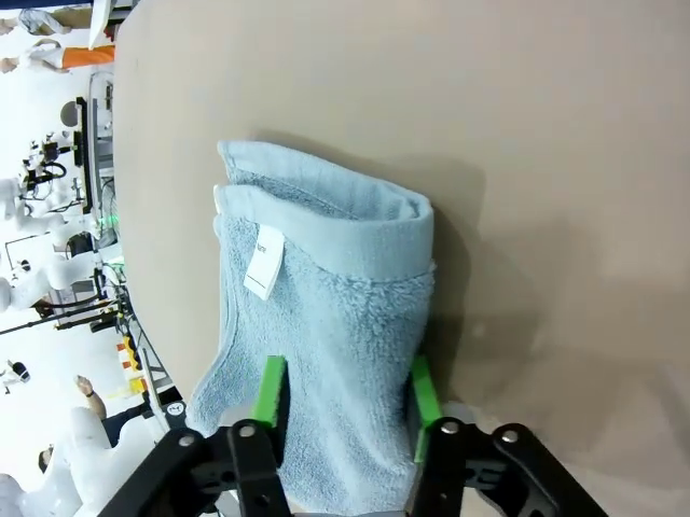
| which nearer pixel (x=471, y=125) vs the pale blue towel at pixel (x=335, y=324) | pixel (x=471, y=125) |
| depth reading for pixel (x=514, y=271) (inches) | 4.5 |
| pixel (x=81, y=338) camera range (inches) | 128.7 |
| depth at pixel (x=134, y=239) (inches) | 23.6 |
